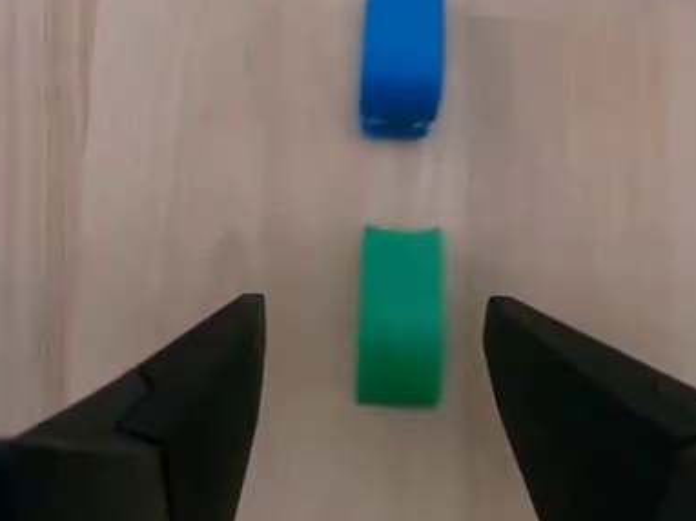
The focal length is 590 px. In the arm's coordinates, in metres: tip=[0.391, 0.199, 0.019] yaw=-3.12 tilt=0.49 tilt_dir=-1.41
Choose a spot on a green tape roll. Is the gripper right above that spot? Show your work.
Green tape roll: at (405, 294)
Where the gripper would land: (382, 322)
Offset right in the picture ~ 0.005 m
Offset up in the picture ~ 0.006 m
Picture right, in the arm's axes = (cos(yaw), sin(yaw)) = (cos(-3.12), sin(-3.12)) = (-1.000, -0.022)
Picture up, in the arm's axes = (-sin(yaw), cos(yaw)) = (0.022, -1.000)
Move = offset right * picture right + offset up * picture up = 0.005 * (-1.000, -0.022) + 0.006 * (0.022, -1.000) = (-0.005, -0.006) m
Target = tip + move = (0.391, 0.199) + (-0.005, -0.006) = (0.386, 0.193) m
Distance to move = sqrt((-0.005)**2 + (-0.006)**2) = 0.008 m
Lined up (within 0.02 m)? 0.008 < 0.02, so yes
